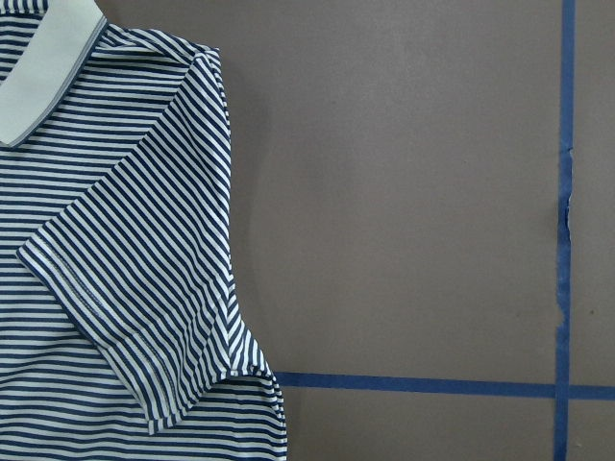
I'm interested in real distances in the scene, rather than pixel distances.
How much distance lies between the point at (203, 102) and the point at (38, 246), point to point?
15.1cm
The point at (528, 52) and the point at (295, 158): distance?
19.5cm
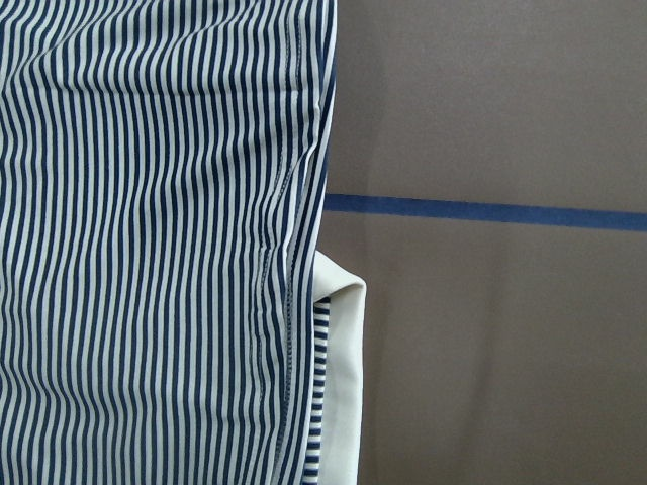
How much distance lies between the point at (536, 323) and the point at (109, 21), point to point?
29.4cm
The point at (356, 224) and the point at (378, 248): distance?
1.8cm
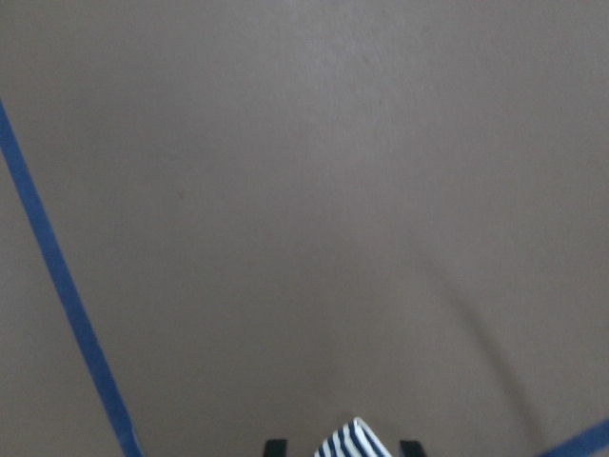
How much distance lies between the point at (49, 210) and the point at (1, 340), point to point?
6.9cm
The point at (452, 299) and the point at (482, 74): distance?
11.5cm
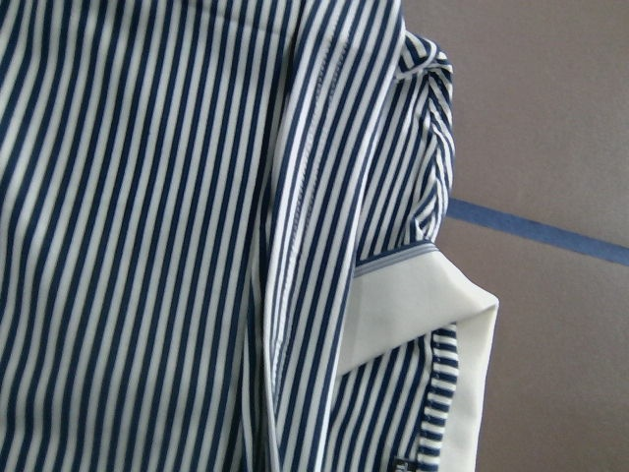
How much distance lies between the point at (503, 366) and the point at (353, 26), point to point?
17.5cm
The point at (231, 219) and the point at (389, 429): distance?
11.2cm
